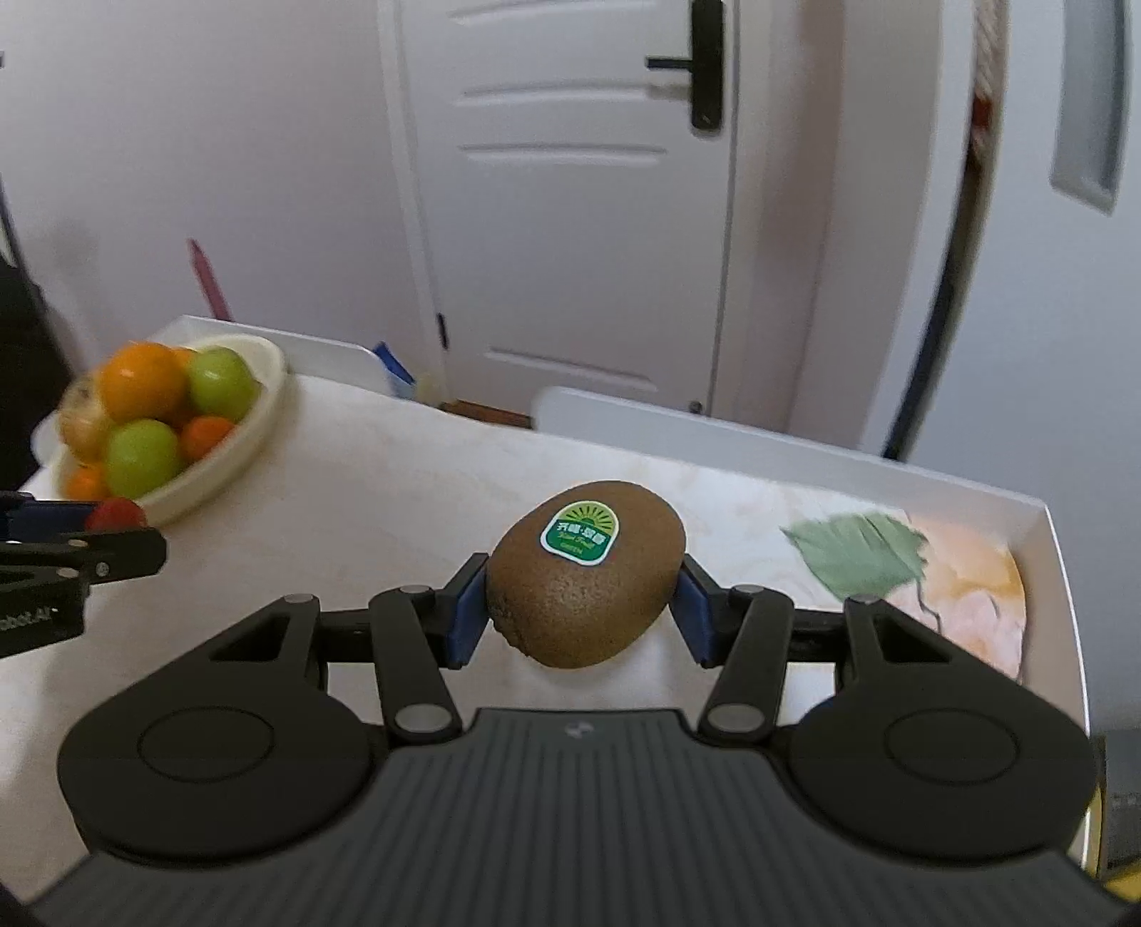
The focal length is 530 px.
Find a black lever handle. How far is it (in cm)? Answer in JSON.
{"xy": [711, 36], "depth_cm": 74.7}
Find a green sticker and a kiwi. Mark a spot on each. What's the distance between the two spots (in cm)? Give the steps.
Green sticker: pixel (584, 529), depth ≈ 12.4 cm
Kiwi: pixel (584, 571), depth ≈ 11.6 cm
Difference across the image ≈ 0.8 cm
Depth difference = 12.4 − 11.6 = 0.8 cm
Distance = √(difference across the image² + depth difference²) = √(0.8² + 0.8²) = 1.1 cm
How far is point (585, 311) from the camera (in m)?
1.260
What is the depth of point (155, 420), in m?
0.238
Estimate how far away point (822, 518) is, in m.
0.228
